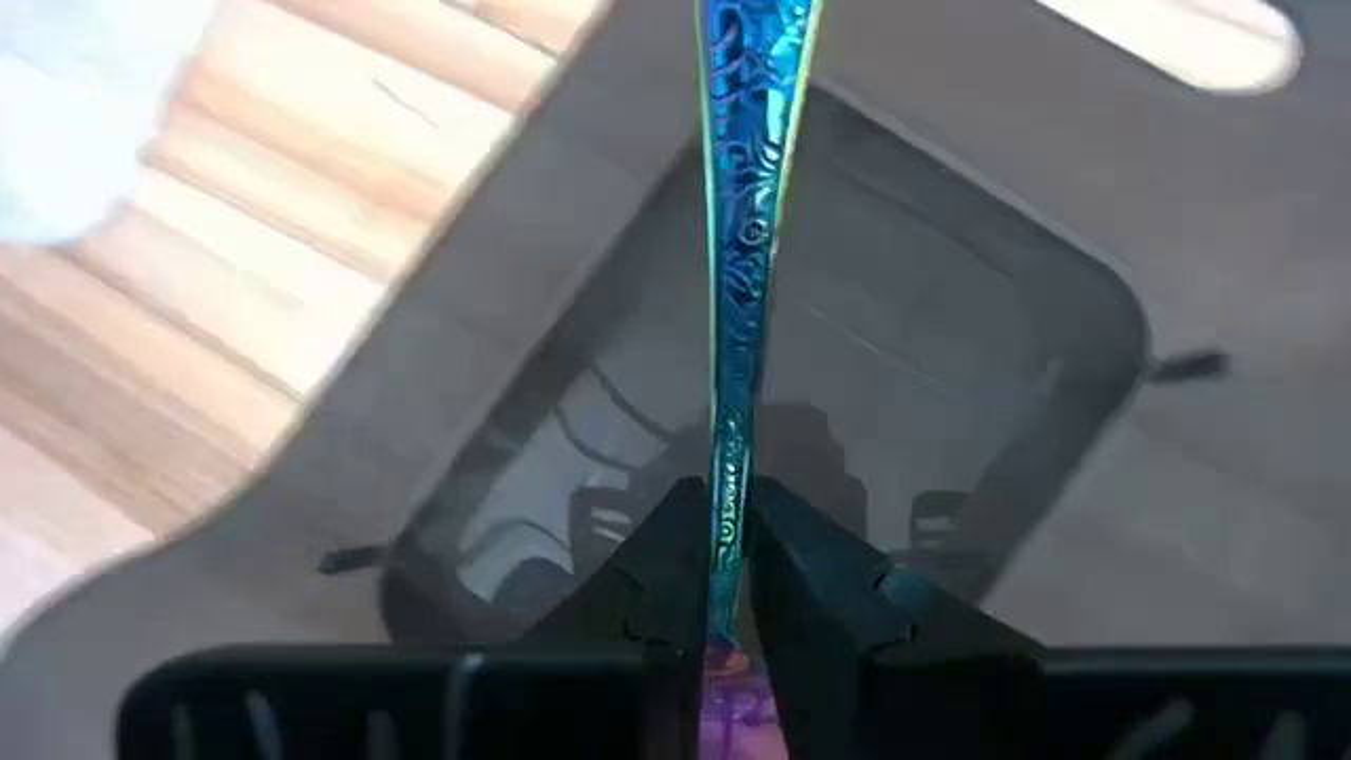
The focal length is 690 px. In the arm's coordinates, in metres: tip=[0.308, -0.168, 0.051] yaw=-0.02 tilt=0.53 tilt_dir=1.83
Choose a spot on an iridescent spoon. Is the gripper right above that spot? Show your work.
Iridescent spoon: pixel (744, 157)
Spot straight below the gripper: (755, 494)
Offset right in the image ≈ 0.003 m
Offset up in the image ≈ 0.041 m
Image right, in the arm's axes = (cos(yaw), sin(yaw)) = (cos(-0.02), sin(-0.02)) = (1.000, -0.020)
Image up, in the arm's axes = (-sin(yaw), cos(yaw)) = (0.020, 1.000)
Move = offset right * image right + offset up * image up = 0.003 * (1.000, -0.020) + 0.041 * (0.020, 1.000) = (0.004, 0.041) m
Goal = tip + move = (0.308, -0.168) + (0.004, 0.041) = (0.312, -0.127) m
Distance to move = sqrt(0.004^2 + 0.041^2) = 0.041 m
Lined up (within 0.02 m)? 0.041 >= 0.02, so no
